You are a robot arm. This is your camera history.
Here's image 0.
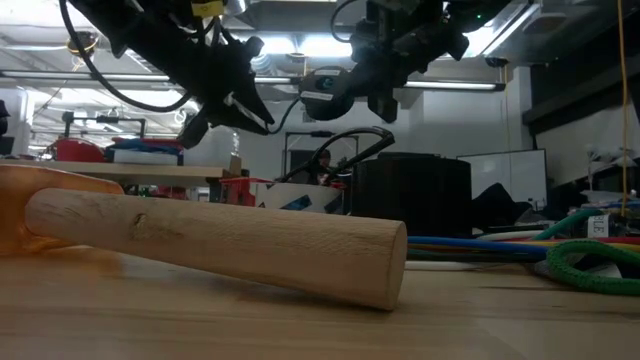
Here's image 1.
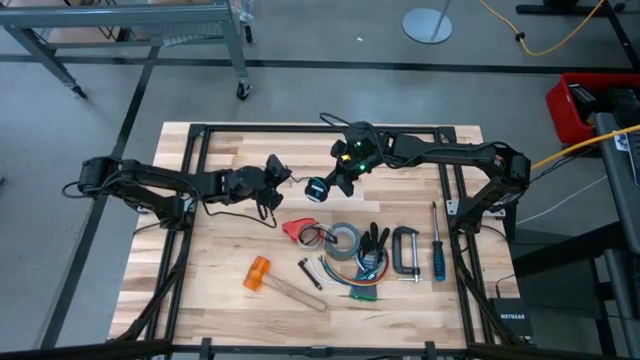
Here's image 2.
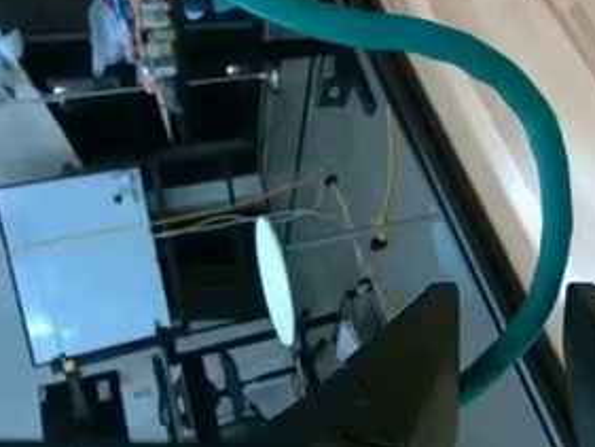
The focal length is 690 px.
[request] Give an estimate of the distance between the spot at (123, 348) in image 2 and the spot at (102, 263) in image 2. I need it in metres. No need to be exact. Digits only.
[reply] 1.4
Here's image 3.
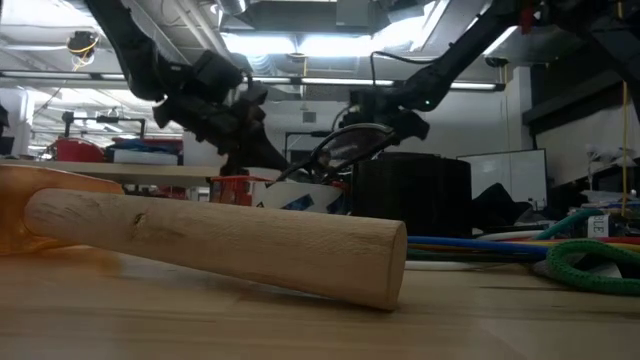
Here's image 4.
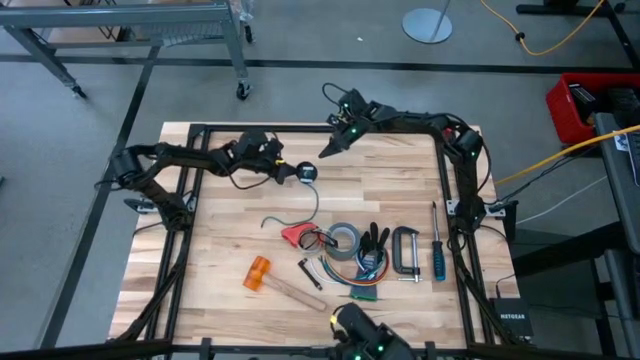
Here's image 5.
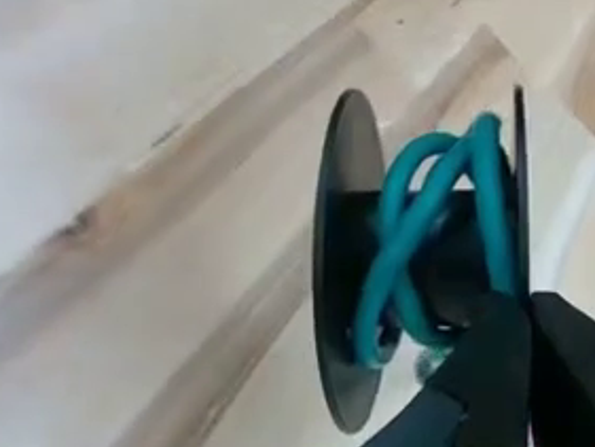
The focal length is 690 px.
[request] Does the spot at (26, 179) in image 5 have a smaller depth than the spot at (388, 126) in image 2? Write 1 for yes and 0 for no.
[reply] 1
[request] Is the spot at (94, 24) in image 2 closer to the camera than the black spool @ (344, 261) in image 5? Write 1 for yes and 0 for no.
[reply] 0
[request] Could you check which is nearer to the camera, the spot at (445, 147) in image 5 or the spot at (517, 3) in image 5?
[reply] spot at (445, 147) in image 5
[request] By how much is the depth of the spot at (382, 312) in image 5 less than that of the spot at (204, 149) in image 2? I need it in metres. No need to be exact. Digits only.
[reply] 5.2
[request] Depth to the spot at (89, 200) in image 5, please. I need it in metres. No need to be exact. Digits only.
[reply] 0.2
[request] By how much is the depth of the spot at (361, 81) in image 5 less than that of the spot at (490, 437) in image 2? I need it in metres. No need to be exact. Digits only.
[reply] 2.1
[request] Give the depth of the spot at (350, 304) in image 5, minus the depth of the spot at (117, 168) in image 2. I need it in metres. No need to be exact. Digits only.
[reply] -4.9
